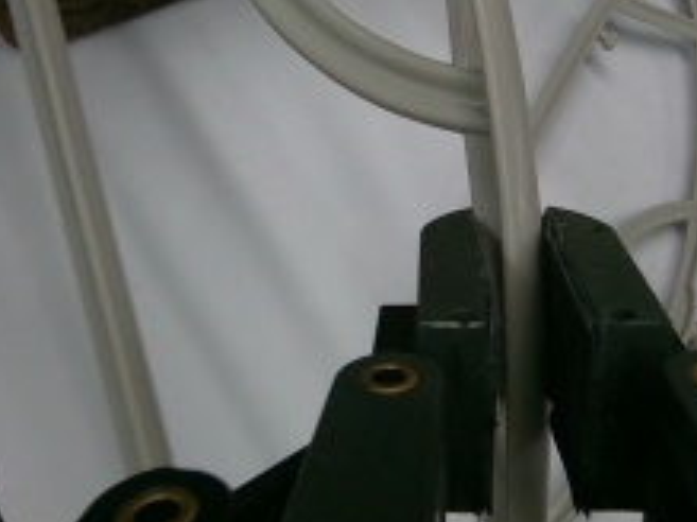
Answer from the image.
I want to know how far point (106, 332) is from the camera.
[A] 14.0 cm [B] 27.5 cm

[B]

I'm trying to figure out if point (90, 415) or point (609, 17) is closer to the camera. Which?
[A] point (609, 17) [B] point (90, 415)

[B]

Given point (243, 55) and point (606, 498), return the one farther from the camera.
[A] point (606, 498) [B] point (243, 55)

[B]

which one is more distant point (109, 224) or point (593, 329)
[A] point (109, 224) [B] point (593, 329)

[A]

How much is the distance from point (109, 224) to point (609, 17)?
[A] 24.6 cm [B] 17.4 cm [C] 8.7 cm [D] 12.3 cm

[A]

